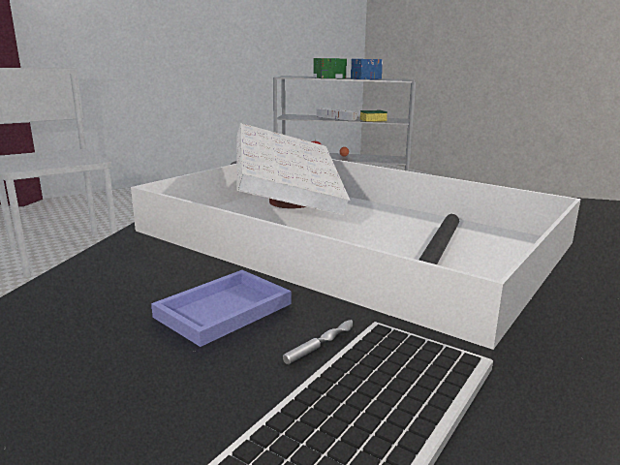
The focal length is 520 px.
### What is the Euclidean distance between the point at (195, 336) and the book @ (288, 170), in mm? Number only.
351

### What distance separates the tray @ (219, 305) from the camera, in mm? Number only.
618

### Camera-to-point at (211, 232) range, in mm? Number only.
756

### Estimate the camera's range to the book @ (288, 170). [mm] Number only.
813

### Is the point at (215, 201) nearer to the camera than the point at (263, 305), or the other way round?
point at (263, 305)

